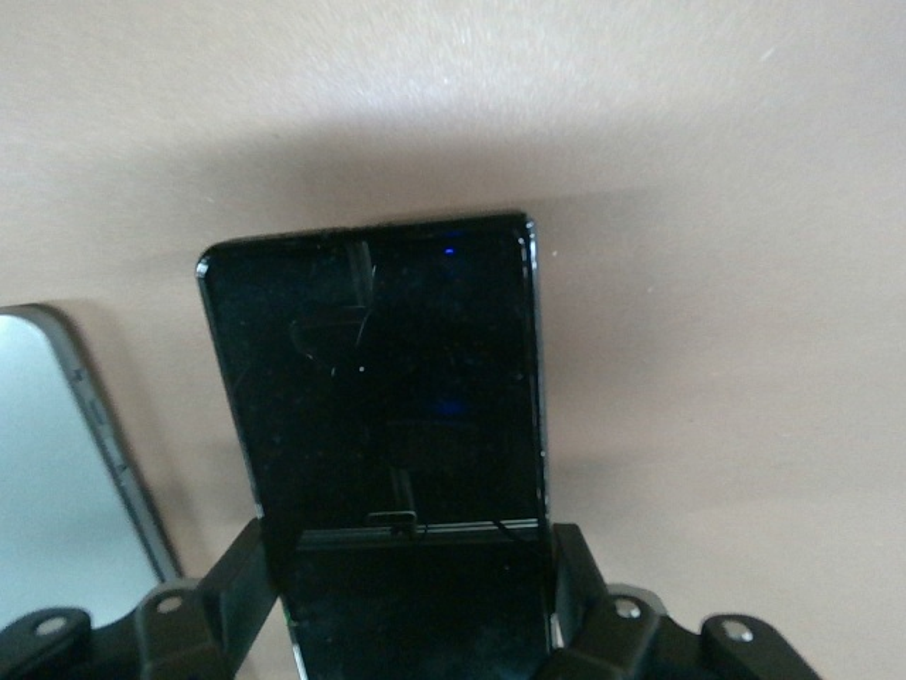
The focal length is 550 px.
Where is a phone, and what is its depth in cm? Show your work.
Location: (378, 353)
Edge pixels: (247, 460), (543, 444)
Apparent size = sqrt((543 - 247)**2 + (460 - 444)**2) = 296 px
True size ~ 7.0 cm
Depth = focal length * true size / apparent size = 550 * 7.0 / 296 = 13.0 cm
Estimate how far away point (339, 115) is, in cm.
13.2
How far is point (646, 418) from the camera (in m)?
0.16
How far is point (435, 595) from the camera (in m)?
0.14
